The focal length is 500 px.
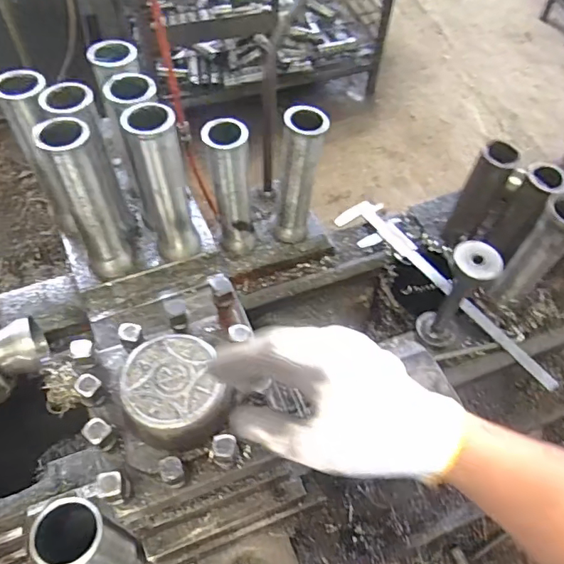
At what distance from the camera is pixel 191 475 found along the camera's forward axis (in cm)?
38.3

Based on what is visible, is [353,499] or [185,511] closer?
[185,511]

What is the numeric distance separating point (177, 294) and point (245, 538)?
12.40 inches

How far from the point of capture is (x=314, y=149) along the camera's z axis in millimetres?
635

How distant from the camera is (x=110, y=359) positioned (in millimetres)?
442

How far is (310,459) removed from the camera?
0.284 metres

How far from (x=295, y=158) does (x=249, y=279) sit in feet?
0.607

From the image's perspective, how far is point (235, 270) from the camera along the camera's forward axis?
0.722 m

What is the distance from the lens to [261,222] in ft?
2.530

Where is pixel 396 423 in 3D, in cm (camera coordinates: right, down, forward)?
(7.3, 9.1, 30.4)

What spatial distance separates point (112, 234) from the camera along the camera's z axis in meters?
0.609

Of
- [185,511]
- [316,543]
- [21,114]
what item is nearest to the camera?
[185,511]

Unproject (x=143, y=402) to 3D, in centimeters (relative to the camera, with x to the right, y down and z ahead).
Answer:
(-10.6, 9.4, 37.3)

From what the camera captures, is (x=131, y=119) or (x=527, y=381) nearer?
(x=131, y=119)

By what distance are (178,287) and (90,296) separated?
0.358ft

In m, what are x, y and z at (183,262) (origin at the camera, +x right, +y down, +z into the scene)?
(-0.129, -0.021, 0.659)

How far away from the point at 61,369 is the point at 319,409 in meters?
0.292

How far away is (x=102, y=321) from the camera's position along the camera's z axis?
2.033 feet

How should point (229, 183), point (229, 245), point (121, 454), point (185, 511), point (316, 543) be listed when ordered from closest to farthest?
1. point (121, 454)
2. point (185, 511)
3. point (316, 543)
4. point (229, 183)
5. point (229, 245)

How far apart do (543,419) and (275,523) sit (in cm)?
48.1

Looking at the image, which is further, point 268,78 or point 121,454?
point 268,78

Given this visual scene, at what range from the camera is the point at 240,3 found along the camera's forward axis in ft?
7.497

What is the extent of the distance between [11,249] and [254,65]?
1.154 meters
